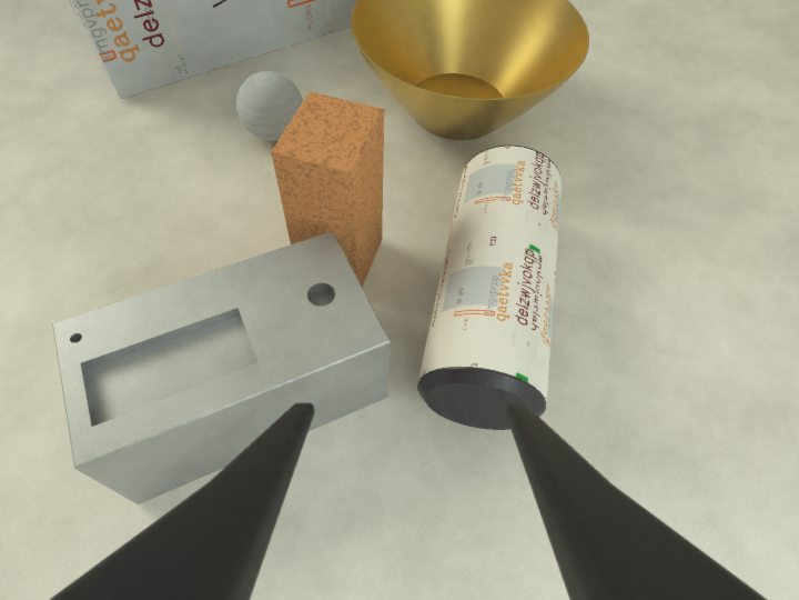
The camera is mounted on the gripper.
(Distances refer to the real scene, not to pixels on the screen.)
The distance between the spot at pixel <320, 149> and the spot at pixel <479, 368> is 104mm.
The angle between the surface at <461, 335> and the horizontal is 31 degrees.
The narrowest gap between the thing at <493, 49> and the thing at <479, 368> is 24mm.
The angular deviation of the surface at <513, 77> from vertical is 36 degrees.
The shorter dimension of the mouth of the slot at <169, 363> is 26mm.
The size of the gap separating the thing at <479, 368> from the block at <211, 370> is 13mm.
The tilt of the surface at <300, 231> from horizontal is 90 degrees.
